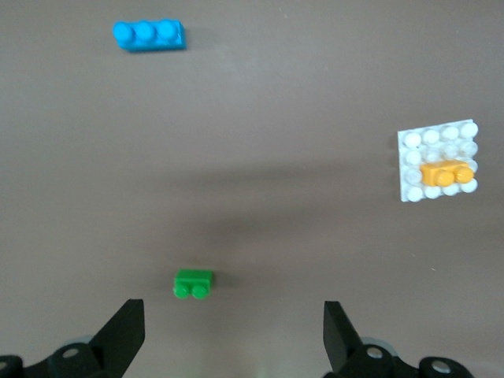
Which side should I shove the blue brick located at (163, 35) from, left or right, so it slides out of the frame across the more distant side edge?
left

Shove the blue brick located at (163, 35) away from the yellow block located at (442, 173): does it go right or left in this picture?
left

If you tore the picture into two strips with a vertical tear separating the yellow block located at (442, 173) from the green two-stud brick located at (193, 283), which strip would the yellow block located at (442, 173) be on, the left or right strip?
right

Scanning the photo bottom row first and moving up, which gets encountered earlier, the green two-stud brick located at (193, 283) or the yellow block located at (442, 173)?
the green two-stud brick

